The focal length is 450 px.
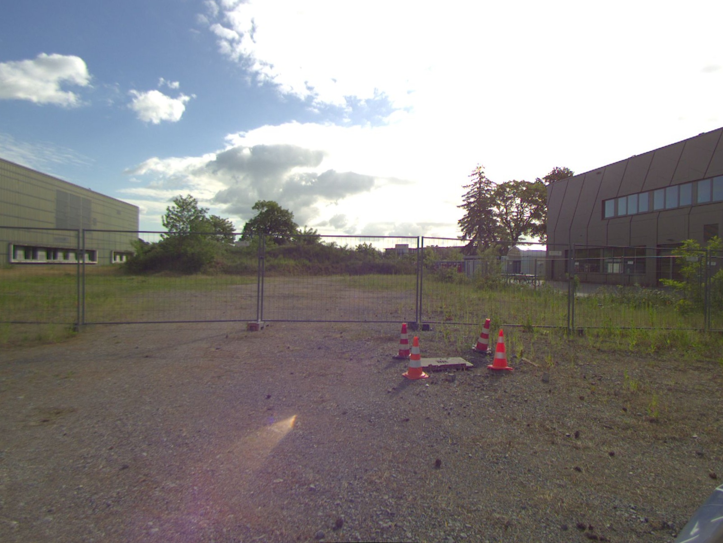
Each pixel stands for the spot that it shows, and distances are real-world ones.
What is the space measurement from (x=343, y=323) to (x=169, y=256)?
4093 centimetres

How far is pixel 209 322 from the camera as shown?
33.5 feet

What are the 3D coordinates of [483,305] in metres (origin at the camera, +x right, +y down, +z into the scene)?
(4.38, 1.16, 16.00)

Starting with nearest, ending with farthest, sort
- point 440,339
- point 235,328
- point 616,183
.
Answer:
point 440,339, point 235,328, point 616,183

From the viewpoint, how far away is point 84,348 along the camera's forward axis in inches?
292

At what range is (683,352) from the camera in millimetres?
7899

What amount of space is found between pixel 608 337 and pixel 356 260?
59.4m

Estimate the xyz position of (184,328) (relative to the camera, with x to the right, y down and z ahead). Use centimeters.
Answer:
(-368, 114, 942)

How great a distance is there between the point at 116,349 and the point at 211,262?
41375 mm

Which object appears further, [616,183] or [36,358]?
[616,183]

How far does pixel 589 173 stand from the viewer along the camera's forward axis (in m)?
40.7

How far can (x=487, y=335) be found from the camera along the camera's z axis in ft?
27.1

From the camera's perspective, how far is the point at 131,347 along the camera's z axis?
24.3ft

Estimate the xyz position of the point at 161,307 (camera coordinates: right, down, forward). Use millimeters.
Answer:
(-5749, 992, 12987)

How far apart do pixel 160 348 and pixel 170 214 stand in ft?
135

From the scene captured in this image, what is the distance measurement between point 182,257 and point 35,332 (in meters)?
39.0

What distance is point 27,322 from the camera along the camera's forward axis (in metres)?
9.87

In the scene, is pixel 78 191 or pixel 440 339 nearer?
pixel 440 339

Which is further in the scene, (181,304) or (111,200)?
(111,200)

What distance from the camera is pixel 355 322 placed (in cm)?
1059

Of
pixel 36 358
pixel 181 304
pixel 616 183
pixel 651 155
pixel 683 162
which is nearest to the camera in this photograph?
pixel 36 358

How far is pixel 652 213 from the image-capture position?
33.2 m

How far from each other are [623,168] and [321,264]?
37738 millimetres
